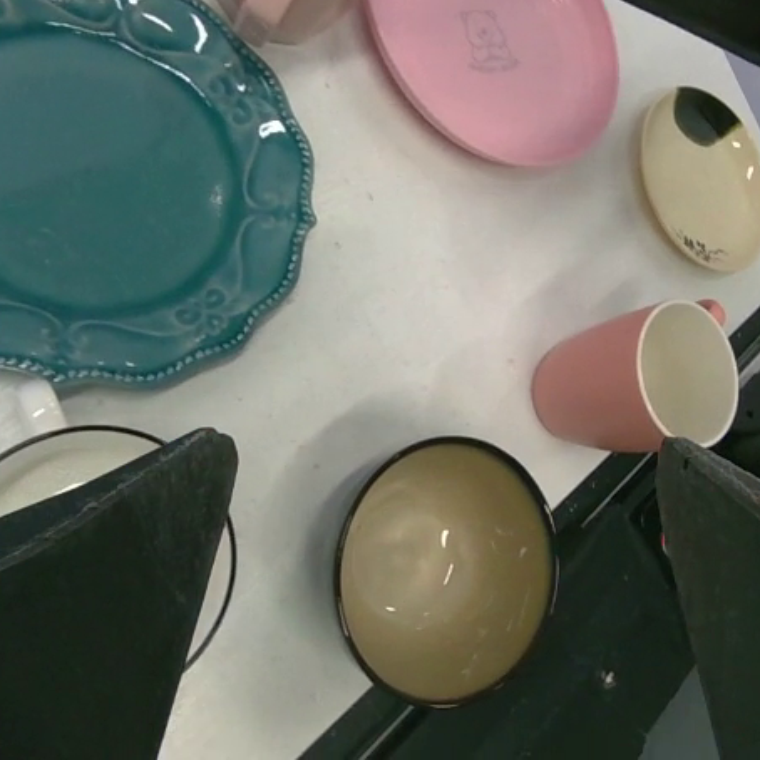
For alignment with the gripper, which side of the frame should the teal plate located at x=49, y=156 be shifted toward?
right
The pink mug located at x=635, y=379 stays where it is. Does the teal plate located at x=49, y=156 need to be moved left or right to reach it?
right
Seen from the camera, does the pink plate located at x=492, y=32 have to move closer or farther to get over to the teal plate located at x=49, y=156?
closer
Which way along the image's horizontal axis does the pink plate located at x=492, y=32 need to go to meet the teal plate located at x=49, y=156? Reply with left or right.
left
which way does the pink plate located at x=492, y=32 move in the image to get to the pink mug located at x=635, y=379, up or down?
down
